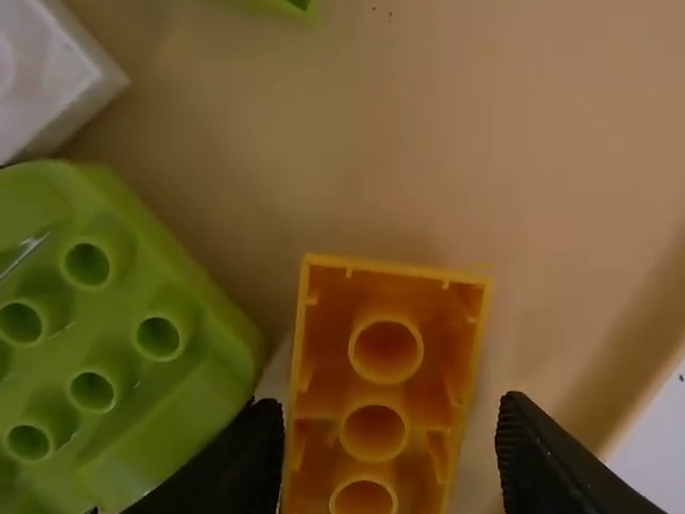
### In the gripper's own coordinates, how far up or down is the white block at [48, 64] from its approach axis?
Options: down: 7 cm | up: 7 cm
up: 7 cm

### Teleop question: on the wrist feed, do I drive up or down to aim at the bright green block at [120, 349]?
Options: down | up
up

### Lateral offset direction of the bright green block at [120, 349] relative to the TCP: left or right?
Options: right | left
left

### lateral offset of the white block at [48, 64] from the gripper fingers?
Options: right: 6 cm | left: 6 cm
left: 6 cm

